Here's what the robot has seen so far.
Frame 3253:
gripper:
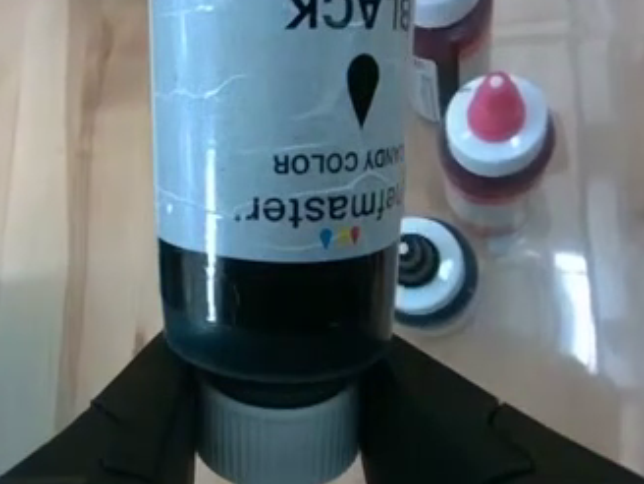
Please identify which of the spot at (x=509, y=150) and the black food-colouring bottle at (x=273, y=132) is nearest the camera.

The black food-colouring bottle at (x=273, y=132).

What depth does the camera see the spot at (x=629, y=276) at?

10.5 in.

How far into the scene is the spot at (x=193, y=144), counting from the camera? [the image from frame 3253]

3.0 in.

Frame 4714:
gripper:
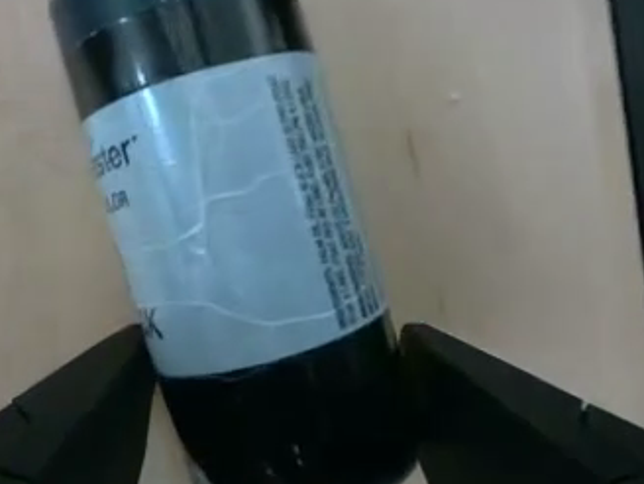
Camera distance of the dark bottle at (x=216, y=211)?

3.1 in.

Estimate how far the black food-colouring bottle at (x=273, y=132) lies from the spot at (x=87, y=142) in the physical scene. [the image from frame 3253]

11.5 in.

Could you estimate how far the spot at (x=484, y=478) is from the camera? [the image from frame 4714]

3.3 in.

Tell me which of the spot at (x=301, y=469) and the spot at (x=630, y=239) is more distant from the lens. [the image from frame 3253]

The spot at (x=630, y=239).

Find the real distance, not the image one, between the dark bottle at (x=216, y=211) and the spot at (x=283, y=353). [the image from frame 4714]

0.8 in.

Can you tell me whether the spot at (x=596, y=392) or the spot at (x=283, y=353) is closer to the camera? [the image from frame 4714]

The spot at (x=283, y=353).

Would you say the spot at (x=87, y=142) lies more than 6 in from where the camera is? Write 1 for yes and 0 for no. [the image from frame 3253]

1

